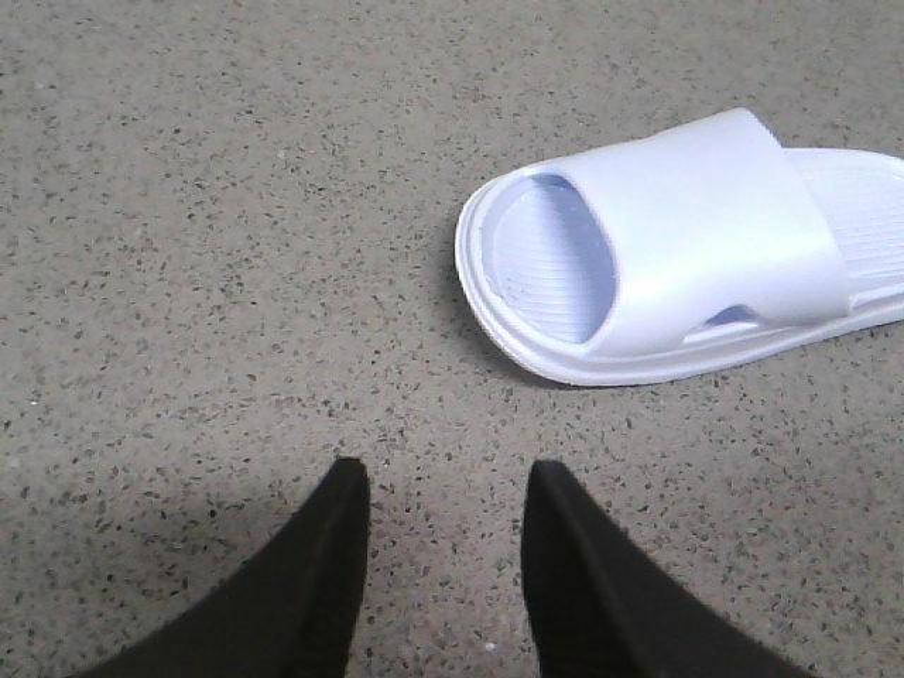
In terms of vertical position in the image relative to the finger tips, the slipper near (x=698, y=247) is further up.
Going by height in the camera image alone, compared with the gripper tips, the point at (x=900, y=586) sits lower.
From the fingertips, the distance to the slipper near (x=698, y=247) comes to 16.0 centimetres.
